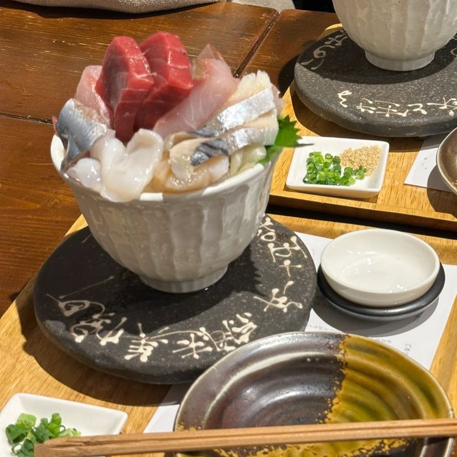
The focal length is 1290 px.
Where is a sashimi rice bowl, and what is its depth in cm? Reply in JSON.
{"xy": [171, 157], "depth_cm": 60.2}
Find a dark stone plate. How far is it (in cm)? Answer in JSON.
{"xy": [168, 320], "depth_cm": 66.8}
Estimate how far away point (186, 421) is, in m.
0.600
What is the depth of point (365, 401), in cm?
62.3
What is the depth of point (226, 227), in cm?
64.0
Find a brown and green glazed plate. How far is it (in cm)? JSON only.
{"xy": [308, 400], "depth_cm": 62.9}
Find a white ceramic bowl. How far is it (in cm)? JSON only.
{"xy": [177, 226], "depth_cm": 62.5}
